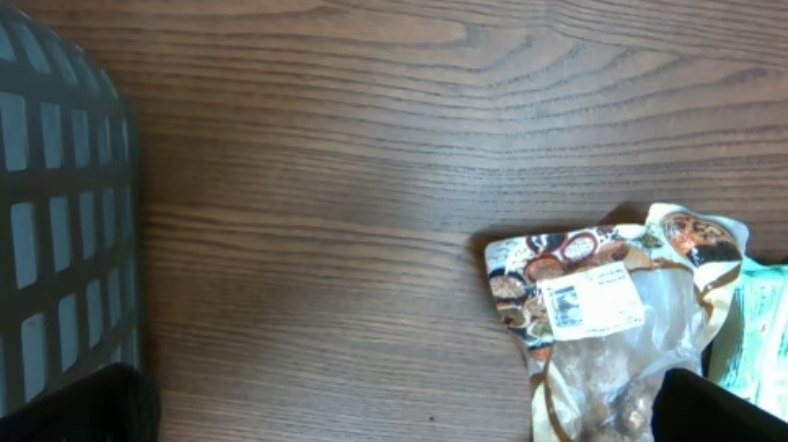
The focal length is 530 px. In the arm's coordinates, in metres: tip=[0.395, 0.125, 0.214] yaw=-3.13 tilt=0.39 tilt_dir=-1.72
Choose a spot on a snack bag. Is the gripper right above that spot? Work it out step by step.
Snack bag: at (609, 291)
Where the gripper would land: (378, 233)
Error right in the picture ≈ 0.125 m
Error up in the picture ≈ -0.027 m
Picture right, in the arm's axes = (cos(yaw), sin(yaw)) = (cos(-3.13), sin(-3.13)) = (-1.000, -0.012)
Picture up, in the arm's axes = (-sin(yaw), cos(yaw)) = (0.012, -1.000)
Move = error right × picture right + error up × picture up = 0.125 × (-1.000, -0.012) + (-0.027) × (0.012, -1.000) = (-0.125, 0.025) m
New position = tip + move = (0.395, 0.125) + (-0.125, 0.025) = (0.270, 0.150) m
Length of the move = √((-0.125)² + 0.025²) = 0.127 m
Lined up (within 0.02 m)? 0.127 ≥ 0.02, so no
